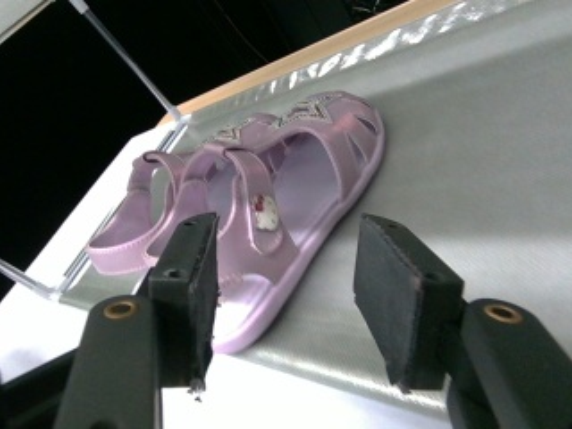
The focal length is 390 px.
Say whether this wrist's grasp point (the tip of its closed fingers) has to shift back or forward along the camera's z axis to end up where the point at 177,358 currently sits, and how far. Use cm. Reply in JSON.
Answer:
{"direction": "back", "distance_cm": 3.9}

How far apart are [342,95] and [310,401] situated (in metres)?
0.165

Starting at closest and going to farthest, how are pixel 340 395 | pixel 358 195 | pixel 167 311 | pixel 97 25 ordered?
pixel 167 311
pixel 340 395
pixel 358 195
pixel 97 25

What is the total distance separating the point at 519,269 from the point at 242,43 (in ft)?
4.969

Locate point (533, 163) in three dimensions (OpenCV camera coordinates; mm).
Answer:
(100, -21, 167)

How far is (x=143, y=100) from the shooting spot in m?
1.193

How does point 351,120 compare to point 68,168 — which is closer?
point 351,120

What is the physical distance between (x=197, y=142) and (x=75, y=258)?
175mm

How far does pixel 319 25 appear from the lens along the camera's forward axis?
54.89 inches

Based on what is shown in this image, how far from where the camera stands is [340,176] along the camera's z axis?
0.201 m

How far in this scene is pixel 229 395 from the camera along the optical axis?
0.180m

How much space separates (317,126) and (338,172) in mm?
28

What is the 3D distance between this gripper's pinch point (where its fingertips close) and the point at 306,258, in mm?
81

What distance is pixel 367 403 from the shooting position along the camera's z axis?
0.145 m

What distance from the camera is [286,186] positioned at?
9.93 inches

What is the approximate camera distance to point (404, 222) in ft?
0.606

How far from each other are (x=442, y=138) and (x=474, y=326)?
15.6 centimetres

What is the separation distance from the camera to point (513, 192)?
16.4 cm

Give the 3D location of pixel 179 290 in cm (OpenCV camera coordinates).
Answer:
(-2.0, 1.4, 7.1)

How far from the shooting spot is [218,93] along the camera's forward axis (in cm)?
45.9

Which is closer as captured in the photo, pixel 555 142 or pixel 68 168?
pixel 555 142

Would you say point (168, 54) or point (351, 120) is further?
point (168, 54)

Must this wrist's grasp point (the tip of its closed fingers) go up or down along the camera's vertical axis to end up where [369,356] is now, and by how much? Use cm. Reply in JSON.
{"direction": "down", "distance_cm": 4.6}

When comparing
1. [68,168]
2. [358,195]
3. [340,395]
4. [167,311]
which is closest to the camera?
[167,311]

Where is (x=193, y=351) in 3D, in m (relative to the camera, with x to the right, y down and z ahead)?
(-0.018, 0.026, 0.073)

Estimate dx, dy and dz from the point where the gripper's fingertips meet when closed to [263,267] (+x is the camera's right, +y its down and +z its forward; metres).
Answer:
(-0.008, 0.014, 0.057)

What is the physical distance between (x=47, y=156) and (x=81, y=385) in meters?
1.139
